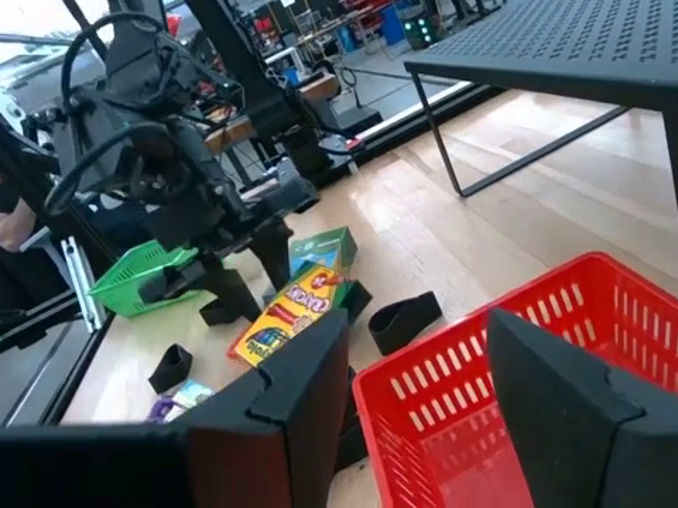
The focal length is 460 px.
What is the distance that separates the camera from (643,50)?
0.189 metres

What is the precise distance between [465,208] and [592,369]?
41.7 cm

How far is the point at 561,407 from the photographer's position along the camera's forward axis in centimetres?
6.9

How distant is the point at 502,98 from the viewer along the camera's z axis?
0.707 m

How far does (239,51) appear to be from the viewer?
62.3 cm

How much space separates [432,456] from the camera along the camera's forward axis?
247mm

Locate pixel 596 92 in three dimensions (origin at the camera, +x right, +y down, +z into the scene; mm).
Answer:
(112, -70, 189)

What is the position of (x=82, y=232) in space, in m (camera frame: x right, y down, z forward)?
(-0.377, -0.033, 0.713)

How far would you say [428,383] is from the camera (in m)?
0.249

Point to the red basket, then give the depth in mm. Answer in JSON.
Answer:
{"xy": [609, 302], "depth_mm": 234}

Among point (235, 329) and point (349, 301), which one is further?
point (235, 329)

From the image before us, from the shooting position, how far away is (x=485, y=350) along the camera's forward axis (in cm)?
24.8

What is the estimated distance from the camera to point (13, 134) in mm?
655

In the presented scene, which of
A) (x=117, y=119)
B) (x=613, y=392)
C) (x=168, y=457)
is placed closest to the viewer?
(x=168, y=457)

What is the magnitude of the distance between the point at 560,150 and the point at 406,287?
244 millimetres

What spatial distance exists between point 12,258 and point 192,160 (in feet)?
7.501

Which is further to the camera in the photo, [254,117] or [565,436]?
[254,117]

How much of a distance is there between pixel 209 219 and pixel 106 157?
0.085 metres
